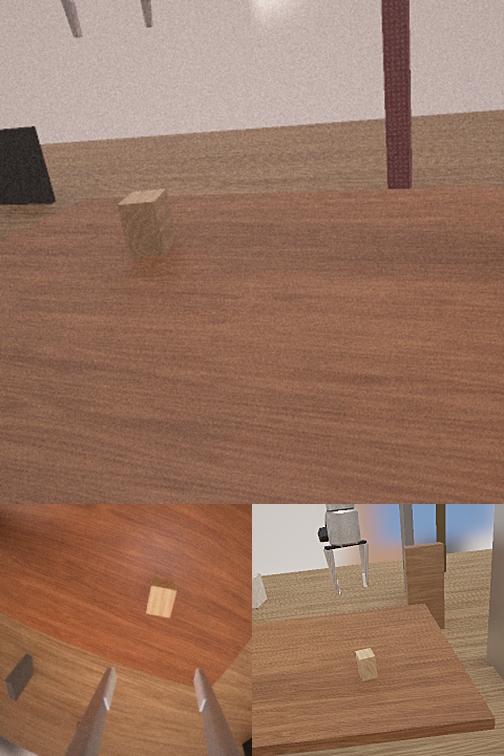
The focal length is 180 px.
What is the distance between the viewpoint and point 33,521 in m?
0.28

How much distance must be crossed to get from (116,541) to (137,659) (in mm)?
255

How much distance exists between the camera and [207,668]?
15.46 inches

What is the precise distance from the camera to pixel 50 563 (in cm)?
32.4

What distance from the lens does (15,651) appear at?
4.557 ft

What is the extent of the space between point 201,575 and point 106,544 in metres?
0.18

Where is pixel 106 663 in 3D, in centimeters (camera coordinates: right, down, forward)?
(-14.5, 24.1, 127.4)

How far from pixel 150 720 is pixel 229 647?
1.47 metres

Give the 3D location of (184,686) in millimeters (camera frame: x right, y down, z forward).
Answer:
(440, 441, 1286)

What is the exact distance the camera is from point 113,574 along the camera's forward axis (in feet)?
1.04

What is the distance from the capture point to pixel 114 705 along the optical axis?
1.52 metres

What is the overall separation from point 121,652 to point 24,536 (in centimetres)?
33.0

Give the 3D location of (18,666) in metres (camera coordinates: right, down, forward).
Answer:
(-0.849, 0.280, 1.232)

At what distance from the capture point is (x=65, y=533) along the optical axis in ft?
0.95

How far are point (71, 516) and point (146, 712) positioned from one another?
1.58 m

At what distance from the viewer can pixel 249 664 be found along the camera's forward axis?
1098 millimetres

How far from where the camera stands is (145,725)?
1639 mm
